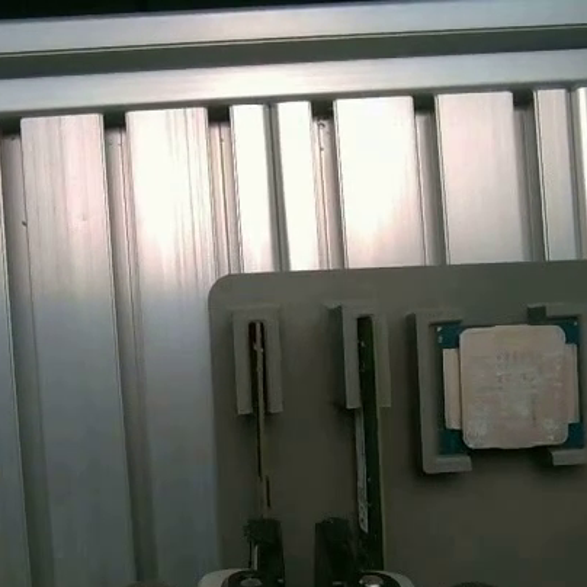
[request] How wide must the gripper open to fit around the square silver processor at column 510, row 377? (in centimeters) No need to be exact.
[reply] 5 cm, roughly.
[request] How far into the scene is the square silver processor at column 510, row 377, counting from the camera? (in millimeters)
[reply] Somewhere near 200 mm.
